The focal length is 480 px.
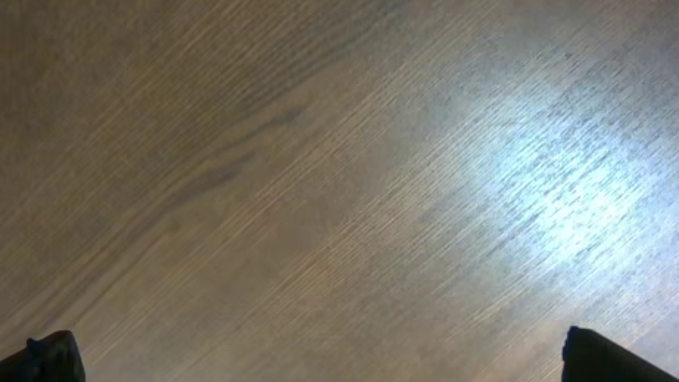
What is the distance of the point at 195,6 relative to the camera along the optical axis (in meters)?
0.25

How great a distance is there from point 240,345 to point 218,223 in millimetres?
84

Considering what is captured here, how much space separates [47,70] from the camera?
24.2 centimetres

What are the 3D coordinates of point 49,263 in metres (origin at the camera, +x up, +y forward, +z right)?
(-0.042, 0.269, -0.170)

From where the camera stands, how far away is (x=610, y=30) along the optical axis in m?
0.29

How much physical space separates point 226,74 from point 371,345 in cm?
19.7

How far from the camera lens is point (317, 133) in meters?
0.28

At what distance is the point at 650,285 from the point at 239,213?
0.950 feet

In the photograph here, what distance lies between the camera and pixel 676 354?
369 mm

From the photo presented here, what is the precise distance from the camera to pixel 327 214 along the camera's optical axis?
29.1cm

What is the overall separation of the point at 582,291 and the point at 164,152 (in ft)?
0.95

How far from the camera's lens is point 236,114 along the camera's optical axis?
0.873ft

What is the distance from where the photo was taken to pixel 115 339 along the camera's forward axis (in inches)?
11.40

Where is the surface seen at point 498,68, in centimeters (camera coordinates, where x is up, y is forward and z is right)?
(7.2, 28.5, 9.3)

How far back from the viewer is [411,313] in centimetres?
32.1

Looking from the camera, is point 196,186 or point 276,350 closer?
point 196,186

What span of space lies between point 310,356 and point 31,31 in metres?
0.25

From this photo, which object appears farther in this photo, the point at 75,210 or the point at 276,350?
the point at 276,350

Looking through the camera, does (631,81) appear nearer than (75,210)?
No

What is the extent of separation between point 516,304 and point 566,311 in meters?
0.04

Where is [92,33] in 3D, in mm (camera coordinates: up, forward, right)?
(83, 241, -130)
